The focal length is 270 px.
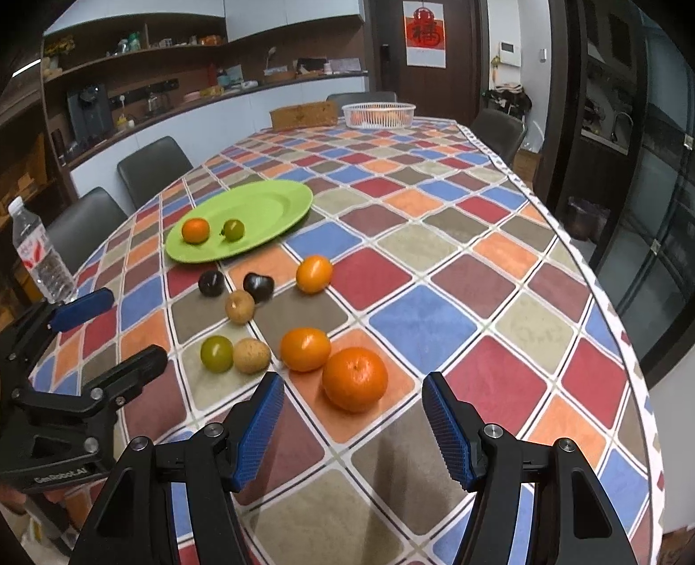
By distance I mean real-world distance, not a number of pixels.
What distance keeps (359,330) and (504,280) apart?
0.154m

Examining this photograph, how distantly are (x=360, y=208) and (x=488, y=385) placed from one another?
0.898ft

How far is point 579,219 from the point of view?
1421 millimetres

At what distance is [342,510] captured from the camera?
0.115m

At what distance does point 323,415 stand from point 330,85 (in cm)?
211.8

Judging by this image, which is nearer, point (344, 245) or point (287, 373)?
point (287, 373)

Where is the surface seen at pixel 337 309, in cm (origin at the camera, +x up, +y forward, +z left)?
(-2.2, 22.9, 0.9)

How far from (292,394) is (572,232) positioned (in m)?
2.213

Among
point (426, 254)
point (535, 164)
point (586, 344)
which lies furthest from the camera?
point (535, 164)

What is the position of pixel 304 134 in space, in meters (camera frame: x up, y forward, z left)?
(0.513, 0.840, 0.149)

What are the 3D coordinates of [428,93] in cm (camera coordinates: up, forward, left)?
(165.2, 188.7, -68.0)

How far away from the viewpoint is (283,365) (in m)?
0.193

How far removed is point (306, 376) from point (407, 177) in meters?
0.381

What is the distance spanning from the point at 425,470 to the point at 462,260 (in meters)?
0.206

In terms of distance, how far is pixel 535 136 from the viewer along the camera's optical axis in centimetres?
142.5

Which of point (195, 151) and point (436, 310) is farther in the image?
point (195, 151)

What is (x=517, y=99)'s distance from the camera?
1.373 meters

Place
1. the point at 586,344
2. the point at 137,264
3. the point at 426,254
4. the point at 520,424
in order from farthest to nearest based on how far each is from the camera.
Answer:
1. the point at 137,264
2. the point at 426,254
3. the point at 586,344
4. the point at 520,424

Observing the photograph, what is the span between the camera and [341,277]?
0.851 ft

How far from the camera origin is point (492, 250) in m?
0.276

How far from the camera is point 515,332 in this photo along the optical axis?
0.194 m

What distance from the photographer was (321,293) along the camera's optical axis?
245 mm

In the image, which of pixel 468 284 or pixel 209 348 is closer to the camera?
pixel 209 348
